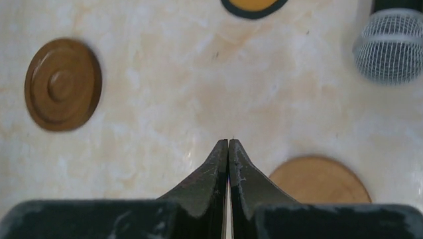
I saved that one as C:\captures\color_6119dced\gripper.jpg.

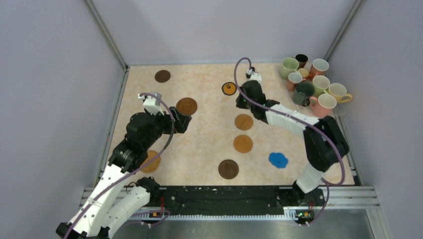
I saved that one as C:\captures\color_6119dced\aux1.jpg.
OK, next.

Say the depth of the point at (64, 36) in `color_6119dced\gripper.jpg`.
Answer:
35.6 centimetres
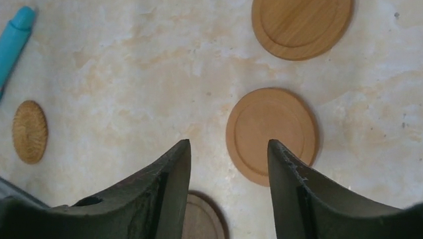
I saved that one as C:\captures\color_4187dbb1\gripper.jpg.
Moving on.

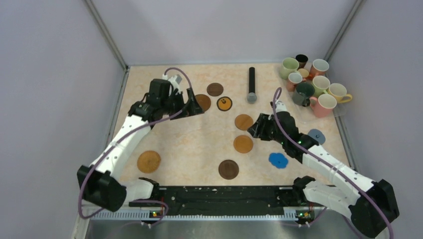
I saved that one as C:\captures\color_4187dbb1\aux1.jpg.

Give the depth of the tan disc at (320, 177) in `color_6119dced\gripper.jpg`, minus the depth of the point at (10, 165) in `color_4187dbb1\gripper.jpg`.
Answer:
-33.9 centimetres
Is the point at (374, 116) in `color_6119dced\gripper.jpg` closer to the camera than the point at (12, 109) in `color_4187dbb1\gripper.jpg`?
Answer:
yes
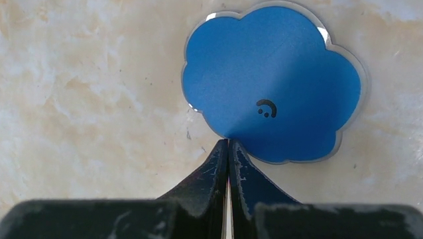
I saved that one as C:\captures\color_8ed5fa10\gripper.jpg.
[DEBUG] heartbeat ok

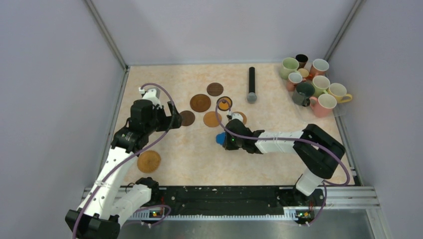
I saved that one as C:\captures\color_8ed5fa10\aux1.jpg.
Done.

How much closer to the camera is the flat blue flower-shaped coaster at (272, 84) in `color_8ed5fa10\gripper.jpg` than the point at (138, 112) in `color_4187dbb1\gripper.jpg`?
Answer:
23.4 centimetres
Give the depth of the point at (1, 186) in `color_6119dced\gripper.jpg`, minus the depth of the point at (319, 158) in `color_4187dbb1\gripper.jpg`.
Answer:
15.0 centimetres
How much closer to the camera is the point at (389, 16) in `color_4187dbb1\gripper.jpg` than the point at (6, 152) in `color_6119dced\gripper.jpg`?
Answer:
18.4 centimetres
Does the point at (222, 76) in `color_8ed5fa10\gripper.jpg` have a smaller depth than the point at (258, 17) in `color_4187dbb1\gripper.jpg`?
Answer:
yes
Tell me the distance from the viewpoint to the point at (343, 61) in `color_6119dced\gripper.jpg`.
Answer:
22.6 centimetres
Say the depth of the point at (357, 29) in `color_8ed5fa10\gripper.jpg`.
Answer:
11.0 centimetres
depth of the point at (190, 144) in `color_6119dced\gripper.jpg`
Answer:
28.1 centimetres
